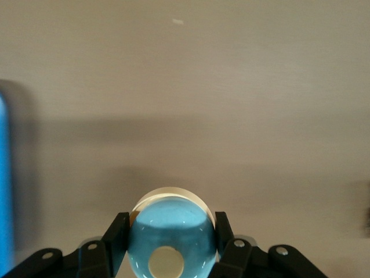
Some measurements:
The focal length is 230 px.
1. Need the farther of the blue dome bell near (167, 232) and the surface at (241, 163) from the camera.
the surface at (241, 163)
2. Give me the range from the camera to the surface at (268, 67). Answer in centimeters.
25.4 centimeters
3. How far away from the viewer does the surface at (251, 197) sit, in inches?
10.9 inches
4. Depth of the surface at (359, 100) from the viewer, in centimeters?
25.9 centimeters
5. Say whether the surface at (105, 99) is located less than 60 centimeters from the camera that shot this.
yes
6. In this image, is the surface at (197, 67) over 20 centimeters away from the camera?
yes
